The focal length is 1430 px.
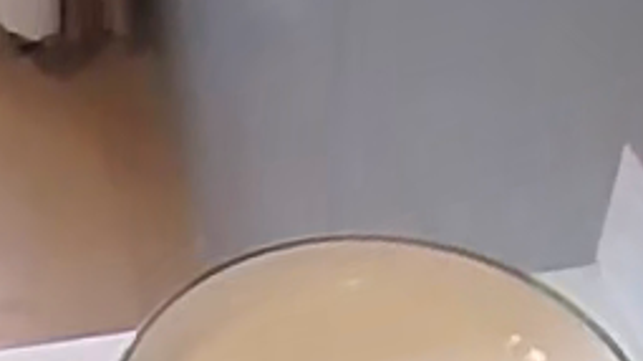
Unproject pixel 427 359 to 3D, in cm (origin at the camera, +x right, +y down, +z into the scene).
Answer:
(3.4, 5.8, 46.9)

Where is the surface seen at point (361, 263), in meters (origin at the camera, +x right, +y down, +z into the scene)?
(0.014, 0.029, 0.508)

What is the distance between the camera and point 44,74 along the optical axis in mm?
1935

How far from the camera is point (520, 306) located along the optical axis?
0.467 metres

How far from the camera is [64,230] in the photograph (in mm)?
1994

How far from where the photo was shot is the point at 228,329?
0.497m

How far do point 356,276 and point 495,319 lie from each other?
0.188 feet

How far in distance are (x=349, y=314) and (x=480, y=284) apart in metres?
0.047

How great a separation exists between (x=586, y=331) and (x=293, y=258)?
111 millimetres

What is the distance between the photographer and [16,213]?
1.968 meters

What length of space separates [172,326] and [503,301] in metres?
0.113

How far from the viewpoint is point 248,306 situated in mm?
503

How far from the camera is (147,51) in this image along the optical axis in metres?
1.987

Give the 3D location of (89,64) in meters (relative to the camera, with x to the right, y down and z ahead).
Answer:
(-0.321, -0.161, 1.965)

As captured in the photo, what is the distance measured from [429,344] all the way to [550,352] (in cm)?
4.2

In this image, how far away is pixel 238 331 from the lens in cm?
49.6

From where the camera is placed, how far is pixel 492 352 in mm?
461
